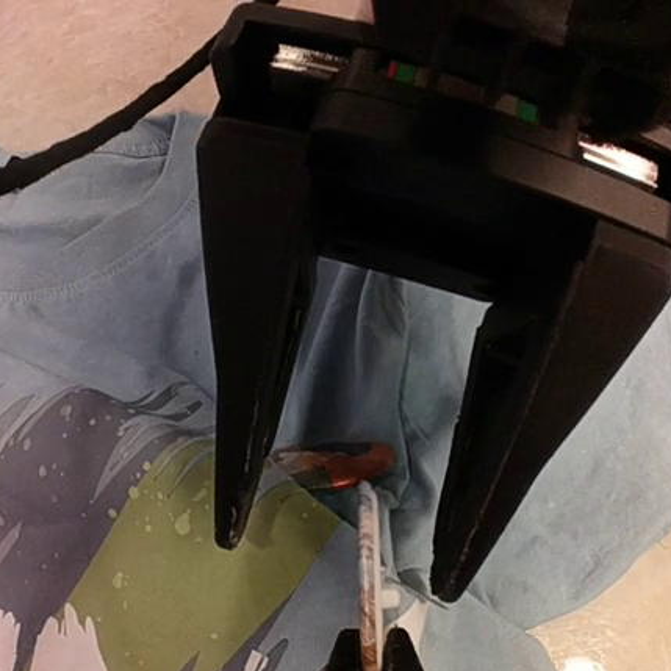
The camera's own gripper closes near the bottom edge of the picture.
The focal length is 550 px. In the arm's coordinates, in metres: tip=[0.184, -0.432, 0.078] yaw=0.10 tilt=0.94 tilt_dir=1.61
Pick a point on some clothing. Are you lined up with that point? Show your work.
Clothing: at (55, 601)
Where the gripper would land if lowered vertically: (353, 648)
Gap right in the image ≈ -0.096 m
Gap up in the image ≈ 0.008 m
Image right, in the arm's axes = (cos(yaw), sin(yaw)) = (cos(0.10), sin(0.10)) = (0.995, 0.100)
Image up, in the arm's axes = (-sin(yaw), cos(yaw)) = (-0.100, 0.995)
Move = gap right * image right + gap up * image up = -0.096 * (0.995, 0.100) + 0.008 * (-0.100, 0.995) = (-0.096, -0.002) m
Goal = tip + move = (0.184, -0.432) + (-0.096, -0.002) = (0.088, -0.434) m
Distance to move = sqrt((-0.096)^2 + (-0.002)^2) = 0.096 m
Lined up (within 0.02 m)? 0.096 >= 0.02, so no
